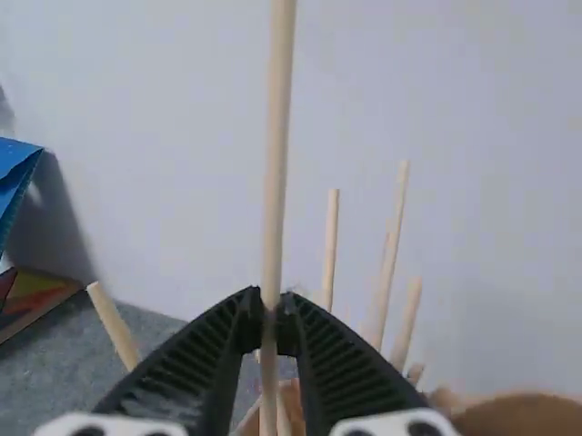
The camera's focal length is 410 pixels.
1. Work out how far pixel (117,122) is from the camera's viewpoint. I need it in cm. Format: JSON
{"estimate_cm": 37.6}
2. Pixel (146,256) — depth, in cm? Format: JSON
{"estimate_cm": 44.6}
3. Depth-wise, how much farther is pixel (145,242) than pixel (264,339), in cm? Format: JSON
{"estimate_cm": 31.1}
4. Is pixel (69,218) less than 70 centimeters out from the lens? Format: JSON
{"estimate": true}
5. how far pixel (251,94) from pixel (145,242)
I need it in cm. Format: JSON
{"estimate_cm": 21.8}
